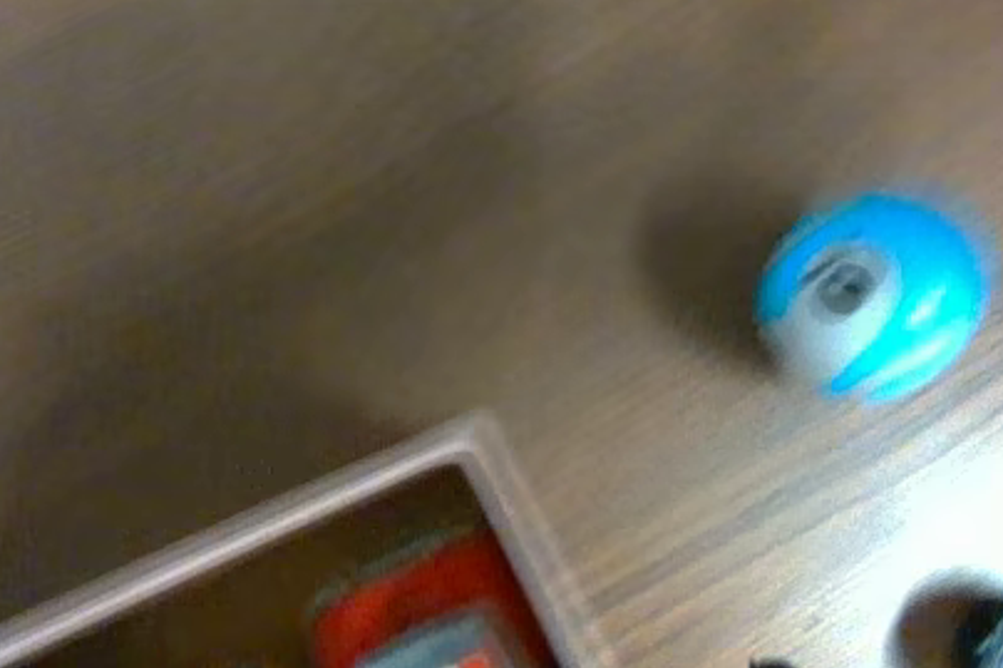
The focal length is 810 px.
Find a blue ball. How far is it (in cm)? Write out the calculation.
Position in the image: (875, 279)
Opposite edges: (819, 384), (928, 203)
Apparent size = √((928 − 819)² + (384 − 203)²) = 211 px
Real size ≈ 5.6 cm
Depth = focal length × real size ÷ apparent size = 810 × 5.6 ÷ 211 = 21.5 cm
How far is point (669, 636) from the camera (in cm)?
25.7
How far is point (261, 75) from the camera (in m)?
0.259
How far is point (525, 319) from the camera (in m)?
0.259
